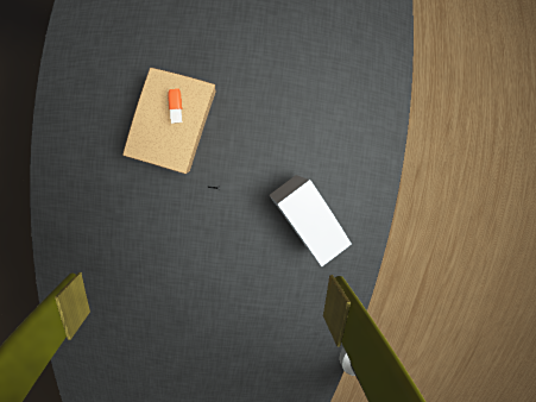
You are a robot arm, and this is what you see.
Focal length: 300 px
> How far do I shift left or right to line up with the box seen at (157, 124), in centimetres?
Approximately 7.4 cm to the left.
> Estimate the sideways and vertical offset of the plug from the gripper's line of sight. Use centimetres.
Just 5.1 cm to the left and 8.8 cm up.
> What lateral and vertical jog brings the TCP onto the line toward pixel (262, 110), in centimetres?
Roughly 5.1 cm to the right and 8.7 cm up.
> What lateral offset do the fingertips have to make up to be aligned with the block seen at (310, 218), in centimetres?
Roughly 10.3 cm to the right.
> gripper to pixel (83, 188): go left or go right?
Confirmed: left.
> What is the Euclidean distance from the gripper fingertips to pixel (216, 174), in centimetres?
Distance is 30.2 cm.
